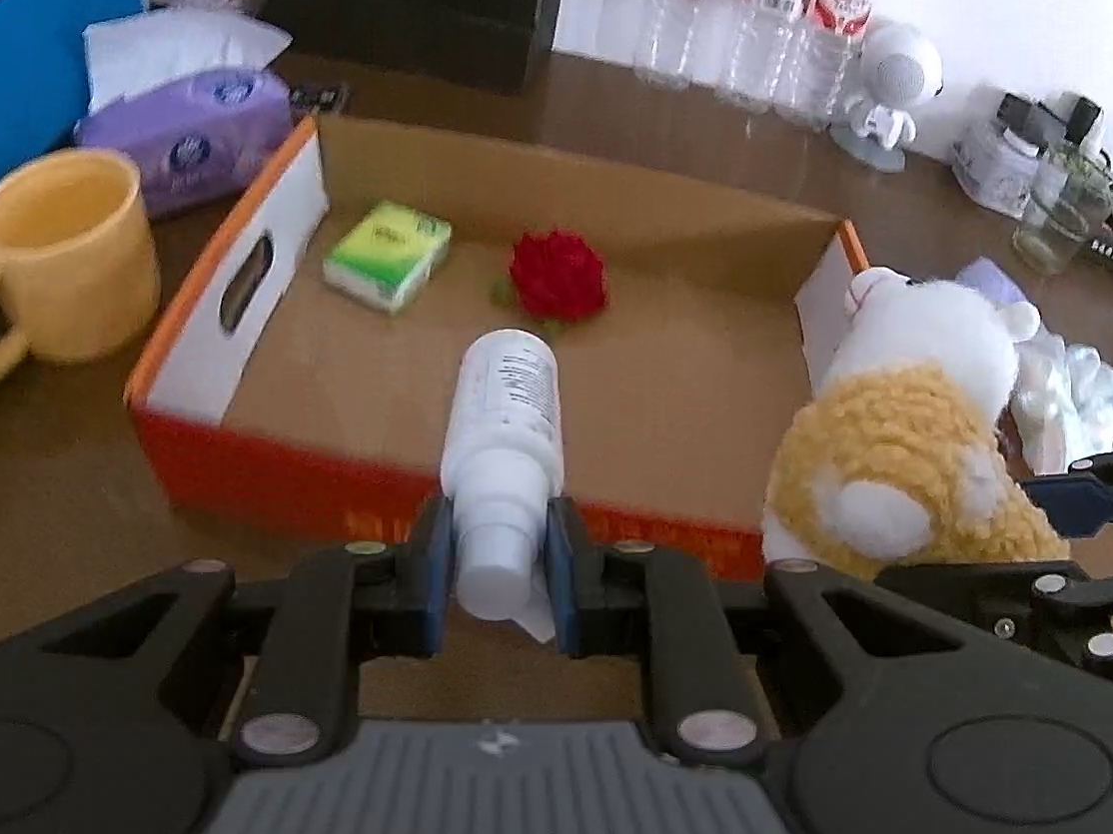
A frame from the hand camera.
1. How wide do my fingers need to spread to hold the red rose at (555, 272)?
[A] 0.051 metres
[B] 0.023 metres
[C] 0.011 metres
A
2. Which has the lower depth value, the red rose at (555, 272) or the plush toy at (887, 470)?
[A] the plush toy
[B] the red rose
A
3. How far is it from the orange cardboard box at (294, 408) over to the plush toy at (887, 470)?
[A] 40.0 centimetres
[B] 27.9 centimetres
B
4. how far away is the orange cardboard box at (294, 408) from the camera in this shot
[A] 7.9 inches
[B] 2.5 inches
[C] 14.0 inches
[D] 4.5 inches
C
